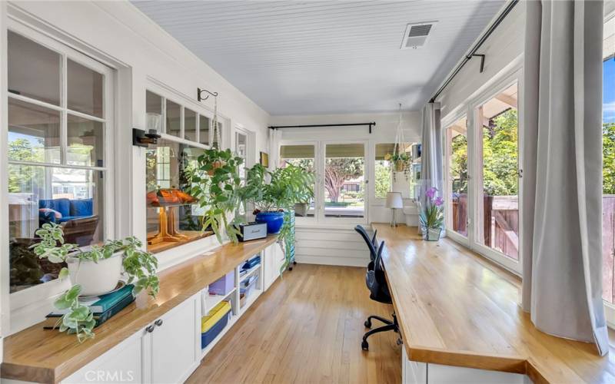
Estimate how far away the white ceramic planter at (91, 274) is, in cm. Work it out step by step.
Edges: (68, 270), (122, 270)
Real size: about 23.2 cm
Apparent size = 122 - 68 = 54 px
Focal length: about 270 px
Distance from the camera = focal length * real size / apparent size = 270 * 23.2 / 54 = 116.0 cm
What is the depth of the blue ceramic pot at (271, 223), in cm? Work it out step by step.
Edges: (255, 220), (283, 220)
Real size: about 32.1 cm
Apparent size = 283 - 255 = 28 px
Distance from the camera = focal length * real size / apparent size = 270 * 32.1 / 28 = 309.5 cm
